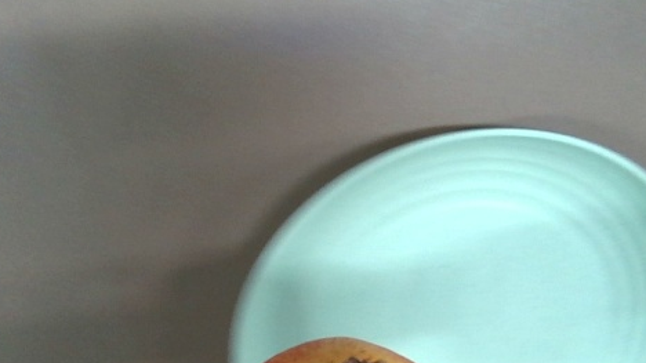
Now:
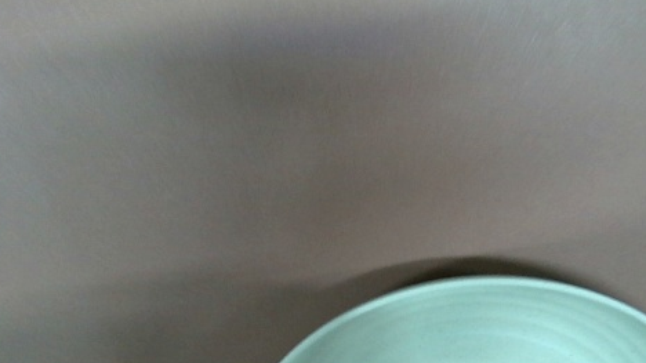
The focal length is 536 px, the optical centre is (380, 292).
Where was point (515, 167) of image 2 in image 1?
[526, 27]
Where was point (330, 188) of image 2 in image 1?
[346, 40]
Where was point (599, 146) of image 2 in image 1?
[603, 10]
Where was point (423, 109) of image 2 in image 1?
out of view
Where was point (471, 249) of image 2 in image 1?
[479, 112]
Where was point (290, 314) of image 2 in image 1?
[294, 180]
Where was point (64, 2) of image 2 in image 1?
out of view
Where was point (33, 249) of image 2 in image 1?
[10, 97]
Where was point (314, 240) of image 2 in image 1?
[325, 98]
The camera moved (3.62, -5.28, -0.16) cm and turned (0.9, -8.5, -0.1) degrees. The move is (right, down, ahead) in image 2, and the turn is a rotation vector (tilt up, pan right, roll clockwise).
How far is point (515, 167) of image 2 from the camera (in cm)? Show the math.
Same point in image 1: (526, 27)
Lens distortion: small
With the camera's turn undone = (526, 27) rotated by (-0.9, 8.5, 0.1) degrees = (615, 24)
Parallax in y = 24 − 167 = -143 px
Pixels from centre = 24 − 292 = -268 px
Depth = (focal length × move down − pixels from centre × move ahead) / parallax = (536 × (-5.28) − (-268) × (-0.16)) / (-143) = (-2830.08 − 42.88) / (-143) = -2872.96 / (-143) = 20.1 cm
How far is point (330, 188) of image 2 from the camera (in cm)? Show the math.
Same point in image 1: (346, 40)
Lens distortion: small
With the camera's turn undone = (346, 40) rotated by (-0.9, 8.5, 0.1) degrees = (426, 50)
Parallax in y = 50 − 188 = -138 px
Pixels from centre = 50 − 292 = -242 px
Depth = (focal length × move down − pixels from centre × move ahead) / parallax = (536 × (-5.28) − (-242) × (-0.16)) / (-138) = (-2830.08 − 38.72) / (-138) = -2868.8 / (-138) = 20.8 cm
